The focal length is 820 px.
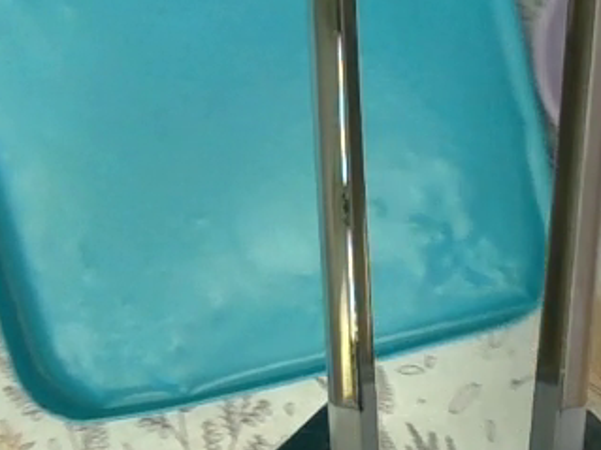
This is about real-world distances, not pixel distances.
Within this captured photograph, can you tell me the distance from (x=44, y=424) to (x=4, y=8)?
0.138 m

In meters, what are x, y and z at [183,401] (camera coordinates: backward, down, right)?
(-0.280, 0.060, -0.038)

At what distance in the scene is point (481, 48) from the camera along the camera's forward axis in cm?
24.5

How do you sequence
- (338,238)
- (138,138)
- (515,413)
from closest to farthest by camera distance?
(338,238) → (515,413) → (138,138)

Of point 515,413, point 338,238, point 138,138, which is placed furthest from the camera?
point 138,138

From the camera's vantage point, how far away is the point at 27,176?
11.49 inches

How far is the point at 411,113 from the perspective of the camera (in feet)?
0.825

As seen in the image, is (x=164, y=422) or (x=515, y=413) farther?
(x=164, y=422)

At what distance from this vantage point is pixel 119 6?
0.915 ft

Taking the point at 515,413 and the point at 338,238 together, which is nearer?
the point at 338,238

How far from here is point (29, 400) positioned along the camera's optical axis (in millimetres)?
286

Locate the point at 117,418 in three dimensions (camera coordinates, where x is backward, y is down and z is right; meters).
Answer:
(-0.288, 0.067, -0.061)

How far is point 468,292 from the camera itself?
0.249 metres

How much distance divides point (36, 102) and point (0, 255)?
0.052 metres

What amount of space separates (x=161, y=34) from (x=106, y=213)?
60mm

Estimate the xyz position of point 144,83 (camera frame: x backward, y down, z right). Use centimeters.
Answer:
(-27.7, -4.4, -4.7)

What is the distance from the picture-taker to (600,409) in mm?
241

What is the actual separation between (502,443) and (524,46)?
4.88 inches

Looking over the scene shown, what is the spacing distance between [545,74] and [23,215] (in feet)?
0.578

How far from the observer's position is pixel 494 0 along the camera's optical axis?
0.795 ft

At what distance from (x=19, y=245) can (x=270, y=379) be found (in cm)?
9.5

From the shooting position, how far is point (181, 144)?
0.275 m

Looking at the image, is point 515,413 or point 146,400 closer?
point 515,413
